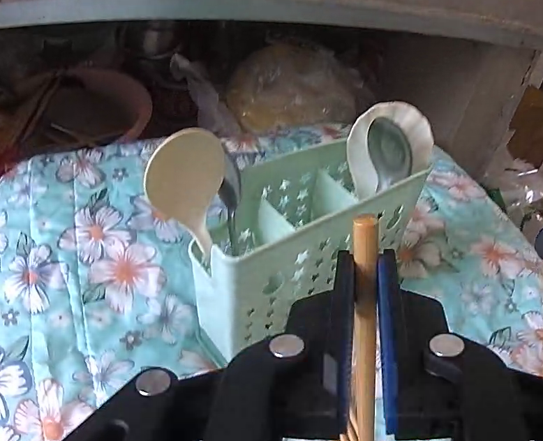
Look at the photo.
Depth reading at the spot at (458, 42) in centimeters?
59.7
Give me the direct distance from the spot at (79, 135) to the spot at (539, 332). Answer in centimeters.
63.3
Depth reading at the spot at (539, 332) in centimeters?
36.7
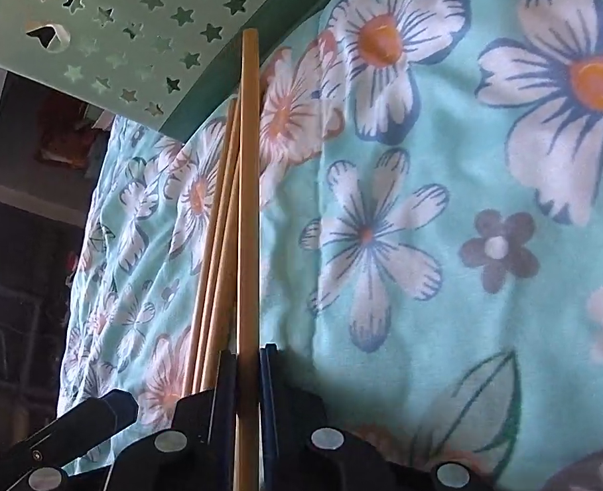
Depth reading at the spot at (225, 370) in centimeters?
10.8
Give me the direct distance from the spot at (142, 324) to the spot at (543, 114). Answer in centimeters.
20.4
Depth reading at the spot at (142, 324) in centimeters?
20.6
